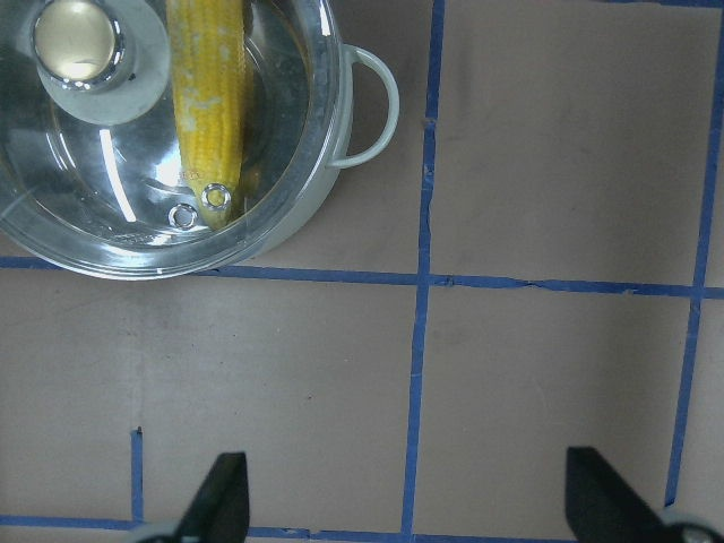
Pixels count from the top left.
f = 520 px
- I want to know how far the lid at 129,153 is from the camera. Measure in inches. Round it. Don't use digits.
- Fifteen inches
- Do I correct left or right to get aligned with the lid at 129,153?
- Left
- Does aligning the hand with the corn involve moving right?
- Nope
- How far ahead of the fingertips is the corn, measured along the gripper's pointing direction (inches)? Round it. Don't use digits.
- Eight inches
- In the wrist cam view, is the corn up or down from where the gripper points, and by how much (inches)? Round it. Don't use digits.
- Up by seven inches
